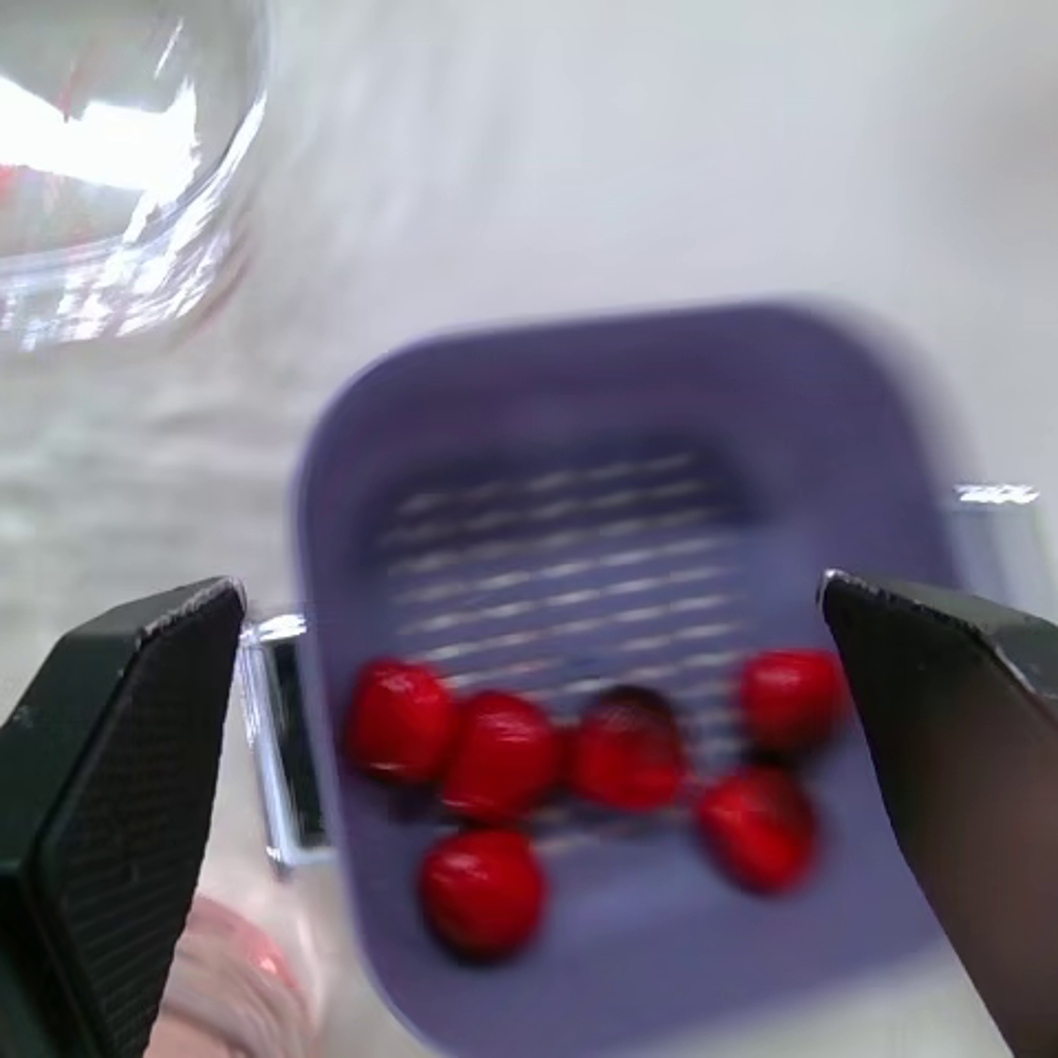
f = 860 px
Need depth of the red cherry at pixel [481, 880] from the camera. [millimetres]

202 millimetres

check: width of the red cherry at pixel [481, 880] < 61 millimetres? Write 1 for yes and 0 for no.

1

